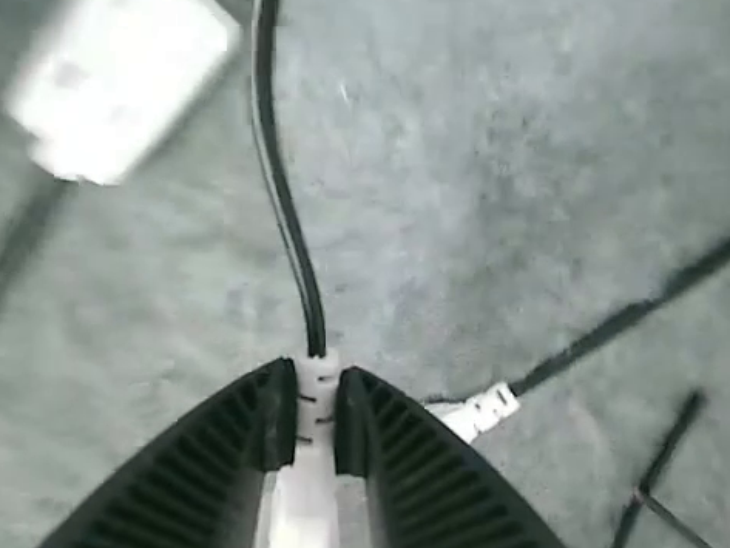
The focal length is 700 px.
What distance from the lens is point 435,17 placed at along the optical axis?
7.38 inches

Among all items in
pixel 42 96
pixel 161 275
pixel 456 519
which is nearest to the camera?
pixel 456 519

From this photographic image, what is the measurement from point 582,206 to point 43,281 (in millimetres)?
162

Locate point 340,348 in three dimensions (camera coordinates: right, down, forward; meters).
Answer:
(-0.008, 0.023, 0.221)

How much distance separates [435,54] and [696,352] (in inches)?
4.98

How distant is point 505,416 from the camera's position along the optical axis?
233mm

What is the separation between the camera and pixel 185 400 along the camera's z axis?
0.740 feet

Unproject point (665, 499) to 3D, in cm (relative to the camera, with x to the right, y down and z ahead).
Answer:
(10.4, 7.8, 24.8)

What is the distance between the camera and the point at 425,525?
0.304 ft

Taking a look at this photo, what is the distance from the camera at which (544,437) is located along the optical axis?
237 mm

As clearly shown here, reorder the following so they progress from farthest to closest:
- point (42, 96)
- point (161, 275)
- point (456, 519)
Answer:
point (161, 275) > point (42, 96) > point (456, 519)

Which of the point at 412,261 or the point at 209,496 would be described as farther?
the point at 412,261

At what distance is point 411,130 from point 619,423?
4.76 inches

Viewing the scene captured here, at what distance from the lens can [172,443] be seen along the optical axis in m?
0.102

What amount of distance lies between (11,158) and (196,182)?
0.171 ft

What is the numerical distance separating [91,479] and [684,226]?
206 millimetres

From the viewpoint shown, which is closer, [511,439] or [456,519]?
[456,519]

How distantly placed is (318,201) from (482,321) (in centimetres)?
6.4

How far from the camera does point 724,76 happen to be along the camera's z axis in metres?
0.197

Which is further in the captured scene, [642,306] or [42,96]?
[642,306]

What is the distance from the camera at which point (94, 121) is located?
17.9cm

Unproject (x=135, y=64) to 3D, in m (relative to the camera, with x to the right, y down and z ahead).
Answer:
(-0.058, -0.053, 0.175)

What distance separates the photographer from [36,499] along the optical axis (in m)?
0.236
